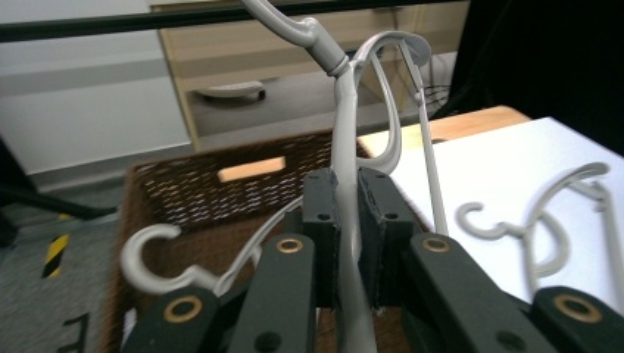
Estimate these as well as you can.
Work out which of the basket at pixel (192, 183) and the point at (518, 109) is closer to the camera. Answer in JSON. -> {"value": "basket at pixel (192, 183)"}
Work out which of the point at (454, 253) and the point at (130, 46) is closer to the camera. Answer in JSON. -> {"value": "point at (454, 253)"}
Work out which of the point at (349, 113) and the point at (217, 197) is closer to the camera. Answer in JSON. -> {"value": "point at (349, 113)"}
Work out which of the point at (161, 191) and the point at (37, 318) is closer to the camera. Answer in JSON. -> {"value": "point at (161, 191)"}
Checking: how far is the basket at pixel (192, 183) from the point at (518, 109)? Measure in centimeters. Answer in JSON. -> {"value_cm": 156.3}
